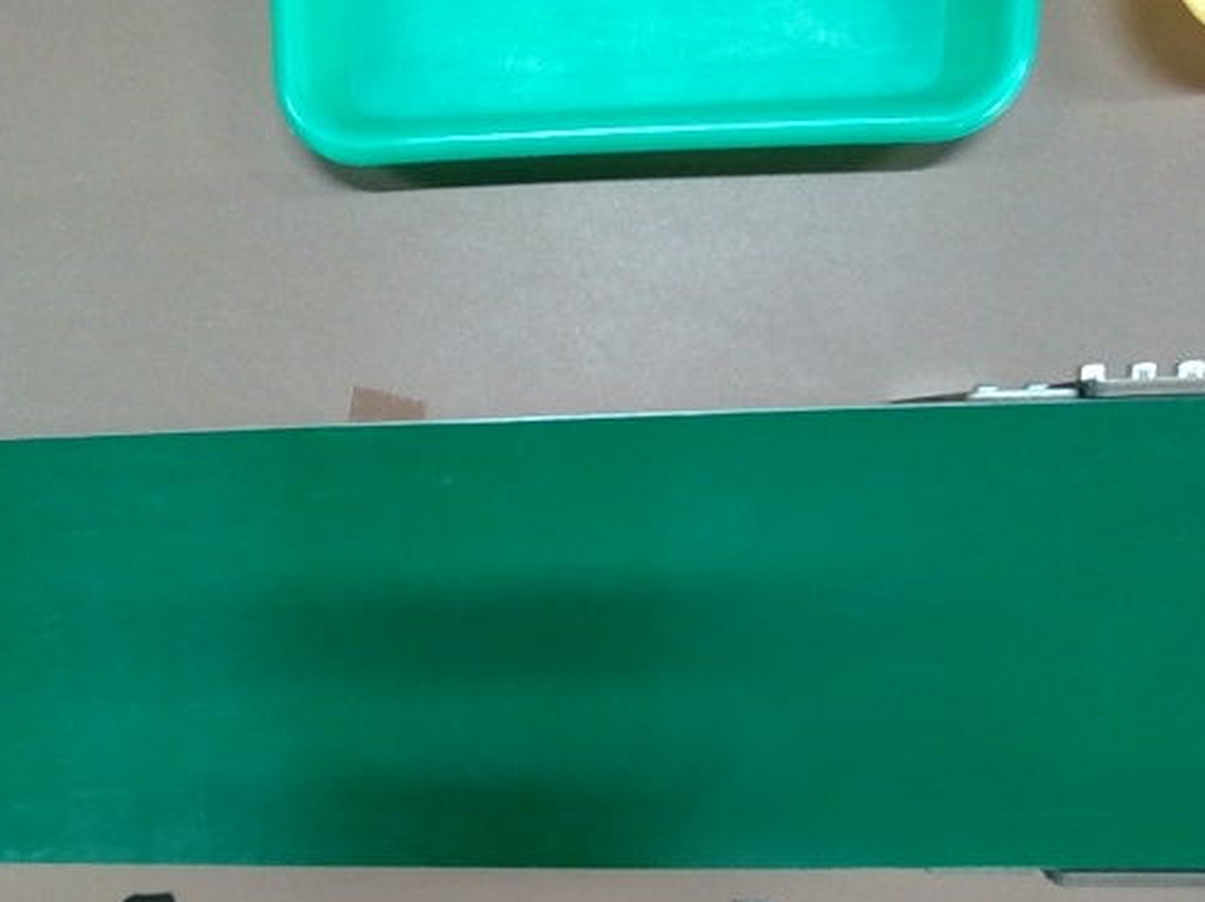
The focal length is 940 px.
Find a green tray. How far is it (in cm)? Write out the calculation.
Pixel: (385, 83)
Edge pixels: (277, 82), (1019, 82)
Size in pixels = 1019 - 277 = 742 px
Actual size ~ 24.8 cm
Distance from the camera = focal length * actual size / size in pixels = 940 * 24.8 / 742 = 31.4 cm
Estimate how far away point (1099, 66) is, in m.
0.321
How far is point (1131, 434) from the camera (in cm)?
27.6
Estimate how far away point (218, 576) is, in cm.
30.7
